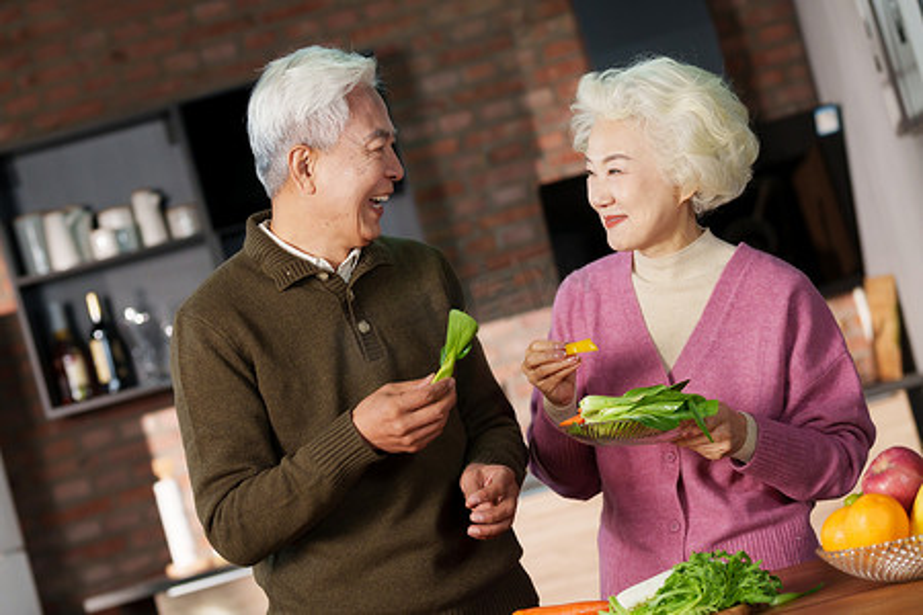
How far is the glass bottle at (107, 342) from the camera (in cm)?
472.7
